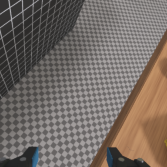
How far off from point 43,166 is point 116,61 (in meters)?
0.84

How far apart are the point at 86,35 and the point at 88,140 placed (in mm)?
742

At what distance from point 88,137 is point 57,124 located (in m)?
0.20

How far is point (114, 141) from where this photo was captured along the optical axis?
0.697ft

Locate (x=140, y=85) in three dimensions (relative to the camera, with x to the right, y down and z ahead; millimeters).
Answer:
(95, 3, 266)

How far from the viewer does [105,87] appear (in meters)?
1.10

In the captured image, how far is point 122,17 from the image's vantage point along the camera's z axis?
1.37 metres

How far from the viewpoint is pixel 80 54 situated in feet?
3.69

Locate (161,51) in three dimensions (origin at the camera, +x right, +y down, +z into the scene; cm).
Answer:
(14.5, -5.9, 29.8)

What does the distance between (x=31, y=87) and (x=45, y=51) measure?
23.3 cm

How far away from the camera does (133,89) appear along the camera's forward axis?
11.04 inches

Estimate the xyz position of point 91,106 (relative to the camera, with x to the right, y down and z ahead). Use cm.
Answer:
(4.9, 14.7, 101.9)

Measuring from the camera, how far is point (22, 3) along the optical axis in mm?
452

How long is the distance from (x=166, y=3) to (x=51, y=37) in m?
1.41

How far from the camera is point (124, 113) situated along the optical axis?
24.1 cm

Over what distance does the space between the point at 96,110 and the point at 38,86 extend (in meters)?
0.39

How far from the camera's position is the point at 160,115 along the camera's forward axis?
250 mm

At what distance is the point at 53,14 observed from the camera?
690mm
